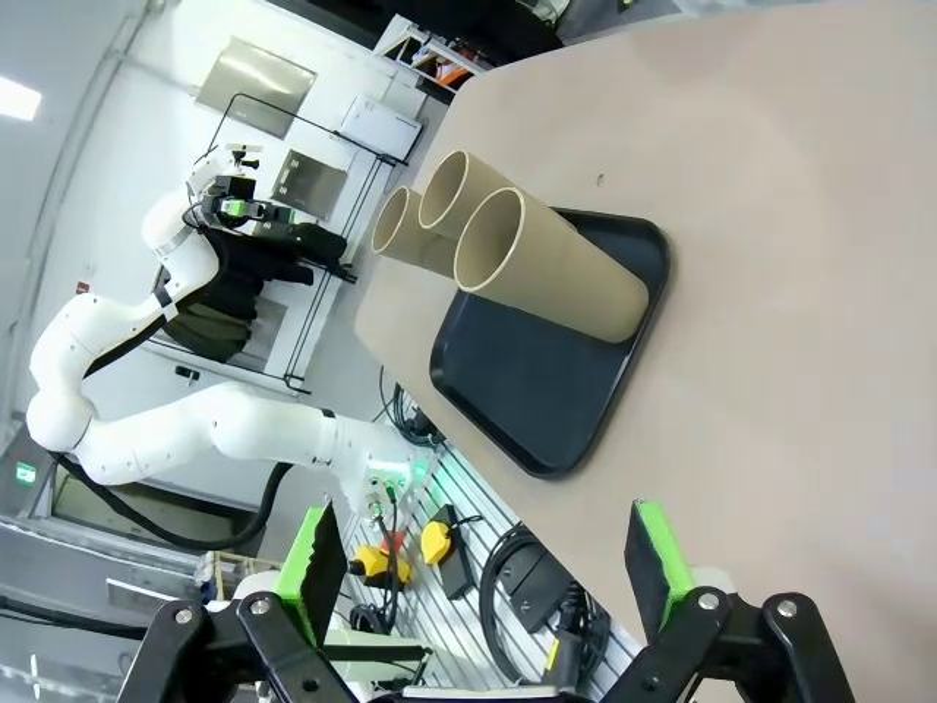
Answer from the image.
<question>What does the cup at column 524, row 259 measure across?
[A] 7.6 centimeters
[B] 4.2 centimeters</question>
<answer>[A]</answer>
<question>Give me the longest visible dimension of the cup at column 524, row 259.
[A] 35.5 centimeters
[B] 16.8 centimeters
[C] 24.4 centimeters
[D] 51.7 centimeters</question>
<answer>[B]</answer>
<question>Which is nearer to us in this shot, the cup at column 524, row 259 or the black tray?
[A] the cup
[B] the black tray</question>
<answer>[A]</answer>
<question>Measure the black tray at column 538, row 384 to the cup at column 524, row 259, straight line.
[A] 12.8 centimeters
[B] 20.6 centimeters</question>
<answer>[B]</answer>
